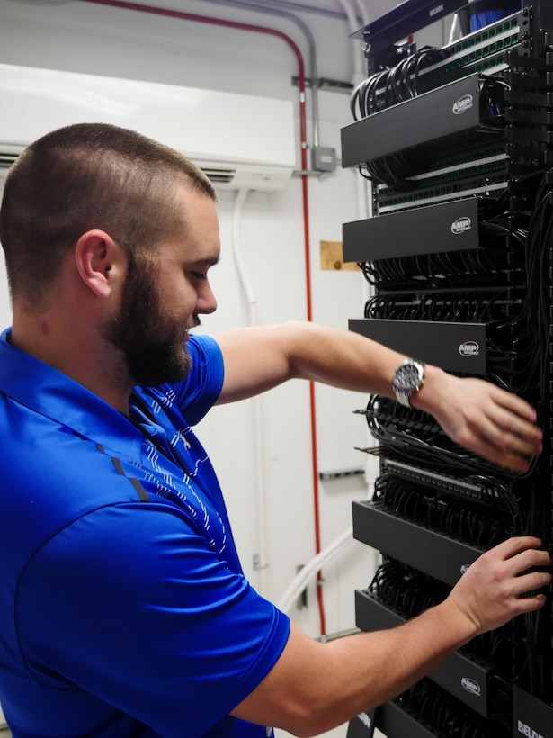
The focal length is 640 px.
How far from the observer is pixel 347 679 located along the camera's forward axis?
785mm

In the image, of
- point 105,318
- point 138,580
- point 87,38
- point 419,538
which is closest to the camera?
point 138,580

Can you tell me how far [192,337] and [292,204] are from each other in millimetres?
1537

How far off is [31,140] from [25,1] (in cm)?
51

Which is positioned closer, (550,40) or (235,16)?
(550,40)

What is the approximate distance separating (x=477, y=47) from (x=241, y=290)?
1579 millimetres

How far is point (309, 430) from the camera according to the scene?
105 inches

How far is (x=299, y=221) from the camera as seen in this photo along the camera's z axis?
103 inches

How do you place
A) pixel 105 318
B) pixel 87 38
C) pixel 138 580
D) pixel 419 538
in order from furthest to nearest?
1. pixel 87 38
2. pixel 419 538
3. pixel 105 318
4. pixel 138 580

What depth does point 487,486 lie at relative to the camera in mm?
1023

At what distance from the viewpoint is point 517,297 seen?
0.99m

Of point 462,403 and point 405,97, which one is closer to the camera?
point 462,403

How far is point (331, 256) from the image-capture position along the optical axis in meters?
2.67

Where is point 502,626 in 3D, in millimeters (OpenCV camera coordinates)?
(361, 412, 1022)

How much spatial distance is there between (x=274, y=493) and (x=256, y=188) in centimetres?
121

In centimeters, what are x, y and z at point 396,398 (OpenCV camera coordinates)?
(21, 5, 113)

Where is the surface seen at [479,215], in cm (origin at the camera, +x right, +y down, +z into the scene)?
(31, -23, 96)

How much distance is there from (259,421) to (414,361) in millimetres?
1503

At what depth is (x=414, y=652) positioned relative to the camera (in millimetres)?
837

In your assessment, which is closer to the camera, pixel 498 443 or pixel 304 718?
pixel 304 718

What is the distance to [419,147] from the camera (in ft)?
3.61

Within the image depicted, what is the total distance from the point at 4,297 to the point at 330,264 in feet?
4.16

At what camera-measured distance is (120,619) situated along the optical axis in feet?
2.15
